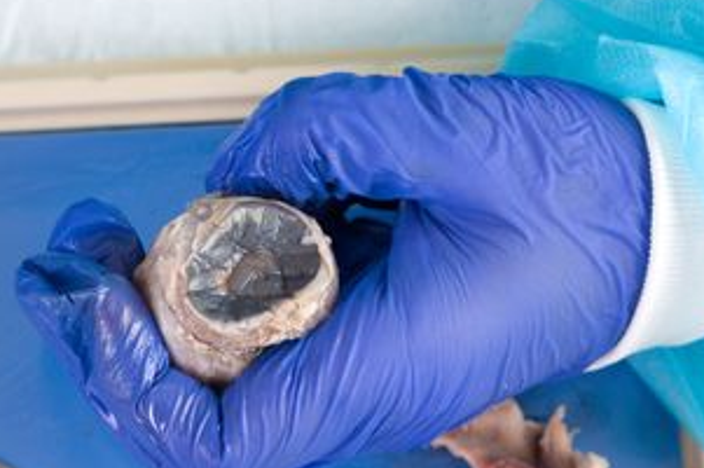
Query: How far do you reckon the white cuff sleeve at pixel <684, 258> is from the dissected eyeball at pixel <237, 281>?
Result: 10.0 centimetres
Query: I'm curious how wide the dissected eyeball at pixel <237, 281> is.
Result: 3.6 centimetres
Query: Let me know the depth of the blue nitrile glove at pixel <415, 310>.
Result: 36.8 centimetres
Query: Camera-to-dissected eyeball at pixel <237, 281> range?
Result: 34.2 centimetres
